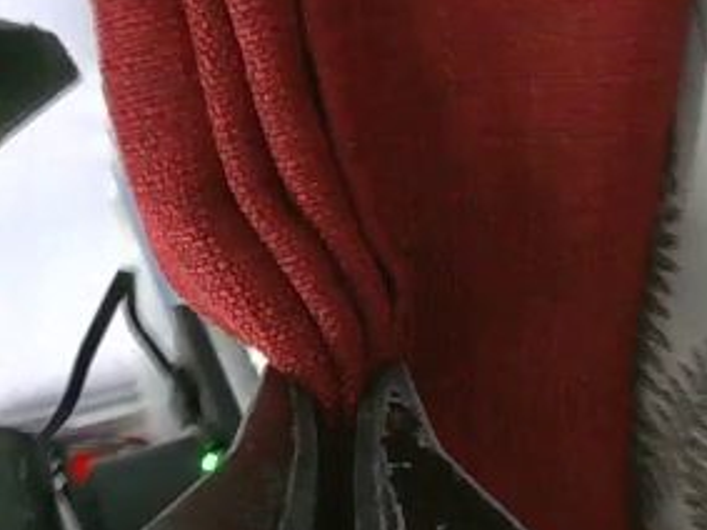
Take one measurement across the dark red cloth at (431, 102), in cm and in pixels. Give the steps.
Actual span ≈ 7.0 cm
Edges: (108, 102), (673, 102)
Span in pixels = 673 - 108 = 565 px
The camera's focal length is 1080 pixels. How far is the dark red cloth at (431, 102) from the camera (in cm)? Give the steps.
Depth = focal length * actual span / span in pixels = 1080 * 7.0 / 565 = 13.4 cm
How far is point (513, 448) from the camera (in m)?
0.152
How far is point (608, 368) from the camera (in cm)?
15.4
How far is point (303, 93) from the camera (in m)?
0.123
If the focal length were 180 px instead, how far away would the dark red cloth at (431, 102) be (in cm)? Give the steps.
Depth = focal length * actual span / span in pixels = 180 * 7.0 / 565 = 2.2 cm
